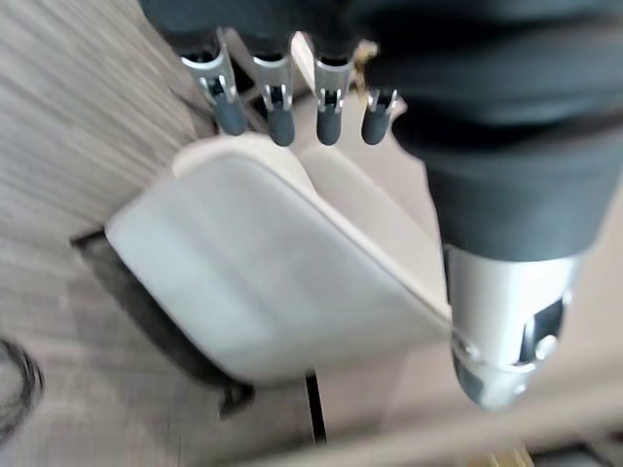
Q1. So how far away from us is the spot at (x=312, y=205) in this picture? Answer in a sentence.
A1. From the lens, the spot at (x=312, y=205) is about 20.5 in away.

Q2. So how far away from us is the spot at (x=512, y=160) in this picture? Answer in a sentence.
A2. From the lens, the spot at (x=512, y=160) is about 2.6 in away.

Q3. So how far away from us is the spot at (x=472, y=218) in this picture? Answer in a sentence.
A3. From the lens, the spot at (x=472, y=218) is about 3.4 in away.

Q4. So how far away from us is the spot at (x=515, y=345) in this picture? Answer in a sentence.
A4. From the lens, the spot at (x=515, y=345) is about 4.4 in away.

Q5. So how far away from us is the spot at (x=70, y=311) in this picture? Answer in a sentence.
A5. From the lens, the spot at (x=70, y=311) is about 25.7 in away.

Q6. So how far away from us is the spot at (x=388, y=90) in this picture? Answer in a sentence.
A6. From the lens, the spot at (x=388, y=90) is about 2.8 in away.

